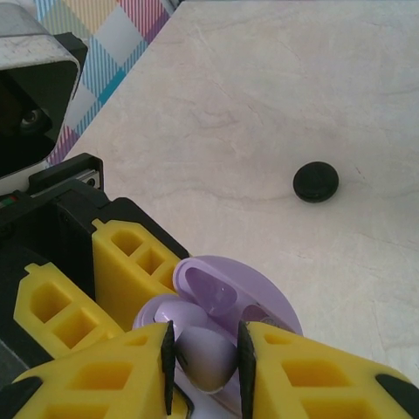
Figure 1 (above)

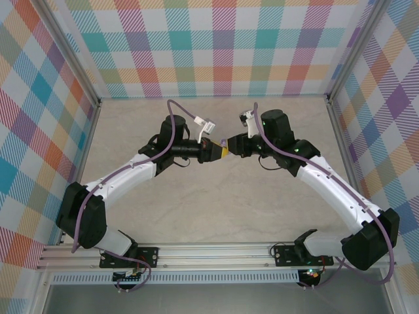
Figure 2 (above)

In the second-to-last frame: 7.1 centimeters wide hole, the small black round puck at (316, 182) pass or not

Yep

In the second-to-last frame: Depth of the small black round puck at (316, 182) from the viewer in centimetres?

Approximately 37.7 centimeters

